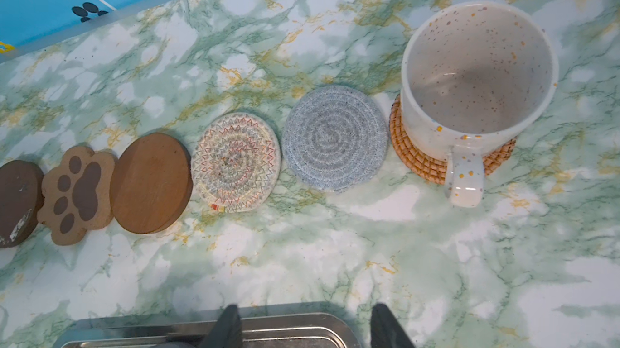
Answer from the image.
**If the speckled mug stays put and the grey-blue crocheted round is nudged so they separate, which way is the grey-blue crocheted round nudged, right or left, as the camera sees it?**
Left.

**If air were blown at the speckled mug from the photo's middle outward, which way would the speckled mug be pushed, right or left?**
Right.

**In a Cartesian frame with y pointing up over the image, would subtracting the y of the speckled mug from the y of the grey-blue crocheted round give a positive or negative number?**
Negative.

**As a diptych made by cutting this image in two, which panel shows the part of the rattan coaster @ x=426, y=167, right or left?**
Right.

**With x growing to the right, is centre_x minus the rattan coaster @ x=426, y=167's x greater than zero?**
No.

